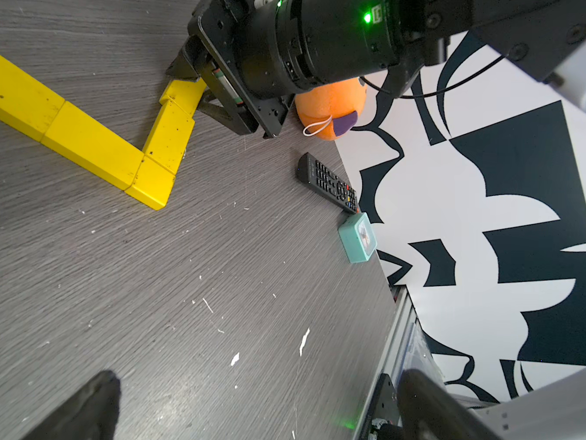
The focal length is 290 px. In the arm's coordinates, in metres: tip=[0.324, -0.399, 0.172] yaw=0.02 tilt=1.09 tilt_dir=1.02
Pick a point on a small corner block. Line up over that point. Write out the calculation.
Small corner block: pixel (151, 184)
Spot straight below the gripper: (91, 367)
Error right in the picture ≈ 0.014 m
Error up in the picture ≈ 0.125 m
Picture right, in the arm's axes = (cos(yaw), sin(yaw)) = (cos(0.02), sin(0.02)) = (1.000, 0.020)
Picture up, in the arm's axes = (-sin(yaw), cos(yaw)) = (-0.020, 1.000)
Move = error right × picture right + error up × picture up = 0.014 × (1.000, 0.020) + 0.125 × (-0.020, 1.000) = (0.011, 0.125) m
New position = tip + move = (0.324, -0.399) + (0.011, 0.125) = (0.335, -0.274) m
Distance to move = √(0.011² + 0.125²) = 0.125 m
Lined up already (within 0.02 m)? 0.125 ≥ 0.02, so no
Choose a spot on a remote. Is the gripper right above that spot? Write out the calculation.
Remote: pixel (328, 182)
Spot straight below the gripper: (91, 367)
Error right in the picture ≈ 0.287 m
Error up in the picture ≈ 0.228 m
Picture right, in the arm's axes = (cos(yaw), sin(yaw)) = (cos(0.02), sin(0.02)) = (1.000, 0.020)
Picture up, in the arm's axes = (-sin(yaw), cos(yaw)) = (-0.020, 1.000)
Move = error right × picture right + error up × picture up = 0.287 × (1.000, 0.020) + 0.228 × (-0.020, 1.000) = (0.282, 0.234) m
New position = tip + move = (0.324, -0.399) + (0.282, 0.234) = (0.606, -0.165) m
Distance to move = √(0.282² + 0.234²) = 0.366 m
Lined up (within 0.02 m)? 0.366 ≥ 0.02, so no
